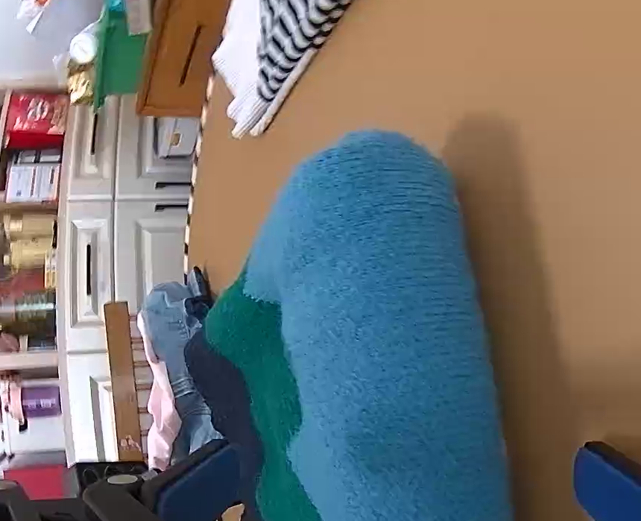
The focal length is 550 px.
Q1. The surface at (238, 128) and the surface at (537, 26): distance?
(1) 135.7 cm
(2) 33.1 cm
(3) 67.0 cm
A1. 2

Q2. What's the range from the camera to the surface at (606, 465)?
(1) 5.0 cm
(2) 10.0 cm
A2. 2

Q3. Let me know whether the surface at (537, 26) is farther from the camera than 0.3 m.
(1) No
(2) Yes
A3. 1

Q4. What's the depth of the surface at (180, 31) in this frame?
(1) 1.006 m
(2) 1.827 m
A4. 1

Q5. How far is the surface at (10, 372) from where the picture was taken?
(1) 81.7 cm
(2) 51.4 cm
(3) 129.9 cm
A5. 3

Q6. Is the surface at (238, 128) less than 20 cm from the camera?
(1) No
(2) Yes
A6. 1

